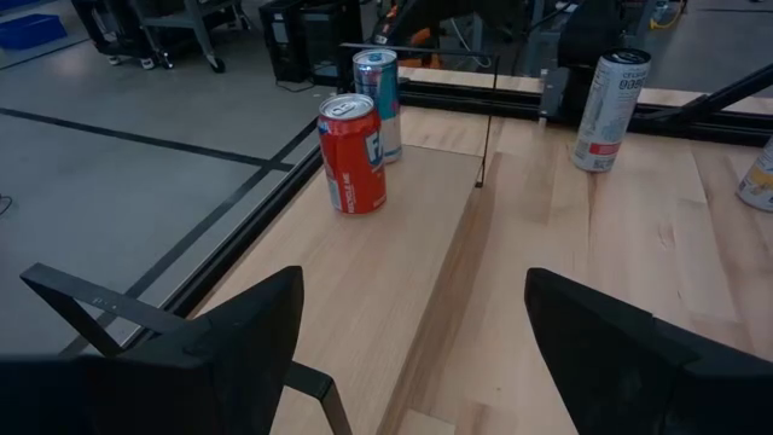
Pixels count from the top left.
Q: Which side of the fingers is the red can @ <347, 122> on, and how far over?
Options: 5.1 cm to the left | 5.1 cm to the right
A: 5.1 cm to the left
Q: How much approach distance remains between the fingertips and the red can @ <347, 122>?
Options: 17.8 cm | 46.0 cm | 28.6 cm
A: 28.6 cm
Q: Determine the vertical component, in the gripper camera image, of the red can @ <347, 122>'s offset from the gripper's pointing line. (in centimeters)
A: 1.7 cm up
